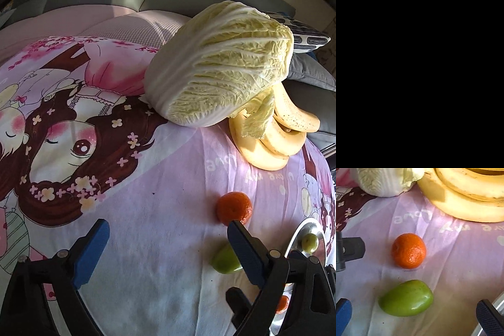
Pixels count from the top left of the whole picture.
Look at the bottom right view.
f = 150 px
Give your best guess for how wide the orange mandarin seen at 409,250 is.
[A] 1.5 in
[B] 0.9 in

A

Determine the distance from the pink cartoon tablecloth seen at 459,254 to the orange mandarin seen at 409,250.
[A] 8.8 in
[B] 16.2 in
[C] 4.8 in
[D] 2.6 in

D

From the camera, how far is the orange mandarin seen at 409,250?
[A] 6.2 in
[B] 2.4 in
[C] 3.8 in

A

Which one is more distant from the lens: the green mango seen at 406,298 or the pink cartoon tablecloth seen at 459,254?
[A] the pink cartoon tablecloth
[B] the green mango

A

